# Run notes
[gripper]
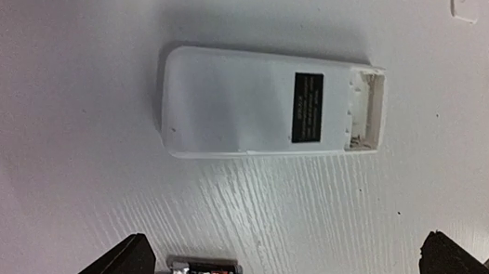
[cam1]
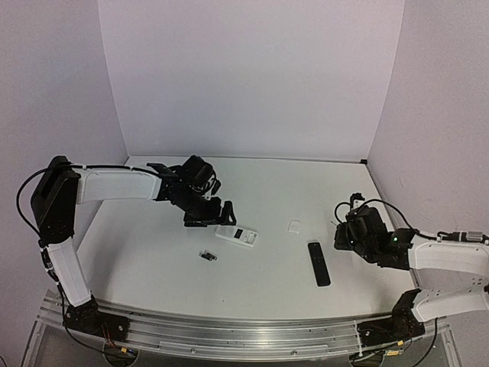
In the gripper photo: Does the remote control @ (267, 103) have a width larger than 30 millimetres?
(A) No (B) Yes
B
